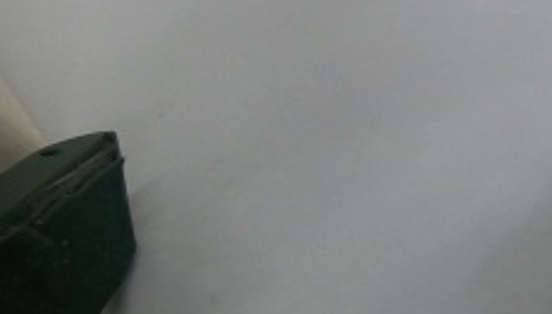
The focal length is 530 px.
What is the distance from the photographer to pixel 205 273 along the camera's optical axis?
9.5cm

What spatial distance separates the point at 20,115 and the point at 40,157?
0.02m

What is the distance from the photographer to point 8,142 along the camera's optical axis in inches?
3.47

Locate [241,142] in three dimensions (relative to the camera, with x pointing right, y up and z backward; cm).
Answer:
(-0.6, 0.3, -10.6)

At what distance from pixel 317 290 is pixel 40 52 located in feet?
0.26

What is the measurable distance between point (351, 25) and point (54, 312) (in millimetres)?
79

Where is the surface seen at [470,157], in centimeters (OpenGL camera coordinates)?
(3.8, 0.0, -9.9)

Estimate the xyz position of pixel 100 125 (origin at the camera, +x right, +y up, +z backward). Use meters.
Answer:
(-0.033, 0.006, -0.107)

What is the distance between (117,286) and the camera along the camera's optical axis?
86mm

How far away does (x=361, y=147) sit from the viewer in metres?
0.10

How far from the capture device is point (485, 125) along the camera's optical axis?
102 millimetres

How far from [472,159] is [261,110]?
0.04m

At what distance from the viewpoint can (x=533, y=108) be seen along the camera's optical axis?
4.02 inches

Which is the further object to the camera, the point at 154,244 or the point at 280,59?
the point at 280,59

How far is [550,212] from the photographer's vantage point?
0.304 ft

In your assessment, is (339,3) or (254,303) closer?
(254,303)

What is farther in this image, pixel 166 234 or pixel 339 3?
pixel 339 3

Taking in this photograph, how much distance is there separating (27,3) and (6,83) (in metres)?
0.03

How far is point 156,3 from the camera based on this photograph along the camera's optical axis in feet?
0.40

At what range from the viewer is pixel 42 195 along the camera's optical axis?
7.0 centimetres

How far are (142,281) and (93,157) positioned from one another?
2.1cm
